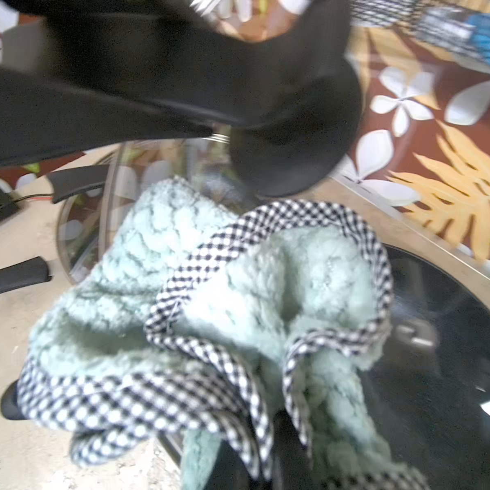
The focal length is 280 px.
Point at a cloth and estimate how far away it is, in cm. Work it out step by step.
Position in the image: (268, 286)
Endpoints: (31, 334), (388, 333)
Apparent span = √((388 − 31)² + (334 − 333)²) = 357 px
Real span ≈ 10.1 cm
Depth = focal length × real span / apparent span = 280 × 10.1 / 357 = 7.9 cm
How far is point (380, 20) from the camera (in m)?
0.40
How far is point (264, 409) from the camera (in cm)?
6.6
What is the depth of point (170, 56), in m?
0.09
